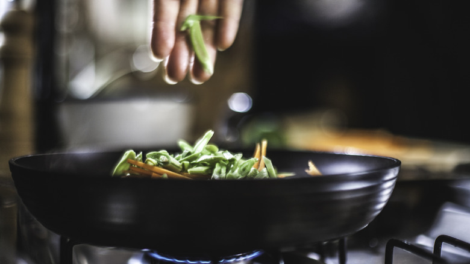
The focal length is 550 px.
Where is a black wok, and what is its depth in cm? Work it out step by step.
Pixel: (205, 201)
Edges: (25, 201), (386, 201)
Span in the image = 386 - 25 = 361 px
True span ≈ 22.8 cm
Depth = focal length * true span / span in the image = 550 * 22.8 / 361 = 34.7 cm
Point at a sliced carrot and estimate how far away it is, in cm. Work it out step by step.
Pixel: (158, 169)
Edges: (127, 160), (190, 179)
Span in the image = sqrt((190 - 127)^2 + (179 - 160)^2) = 66 px
True span ≈ 5.2 cm
Depth = focal length * true span / span in the image = 550 * 5.2 / 66 = 43.3 cm
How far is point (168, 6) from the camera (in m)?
0.479
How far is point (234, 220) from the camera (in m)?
0.342
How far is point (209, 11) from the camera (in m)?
0.538
